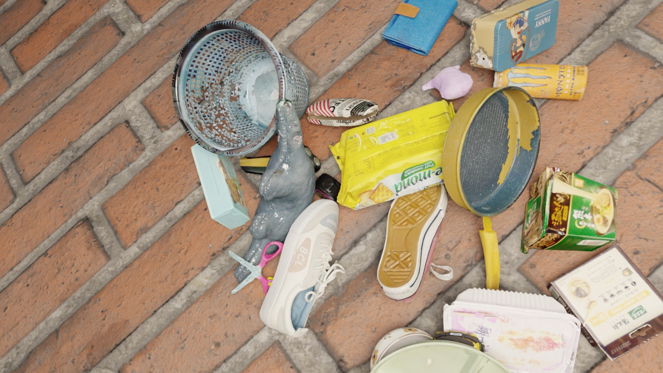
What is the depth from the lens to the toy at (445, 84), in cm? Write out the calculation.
Edge pixels: (421, 88), (473, 81)
Actual size across the view: about 9.5 cm
Apparent size = sqrt((473 - 421)^2 + (88 - 81)^2) = 52 px
Focal length: about 480 px
Depth = focal length * actual size / apparent size = 480 * 9.5 / 52 = 87.7 cm
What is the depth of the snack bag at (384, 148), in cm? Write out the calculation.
Edge pixels: (330, 151), (455, 112)
Actual size across the view: about 22.7 cm
Apparent size = sqrt((455 - 330)^2 + (151 - 112)^2) = 131 px
Depth = focal length * actual size / apparent size = 480 * 22.7 / 131 = 83.2 cm
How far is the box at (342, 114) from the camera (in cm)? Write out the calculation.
Edge pixels: (305, 112), (379, 112)
Actual size across the view: about 13.8 cm
Apparent size = 379 - 305 = 74 px
Depth = focal length * actual size / apparent size = 480 * 13.8 / 74 = 89.5 cm
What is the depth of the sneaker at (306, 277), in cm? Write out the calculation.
Edge pixels: (333, 200), (285, 334)
Actual size across the view: about 24.1 cm
Apparent size = sqrt((333 - 285)^2 + (334 - 200)^2) = 142 px
Depth = focal length * actual size / apparent size = 480 * 24.1 / 142 = 81.5 cm
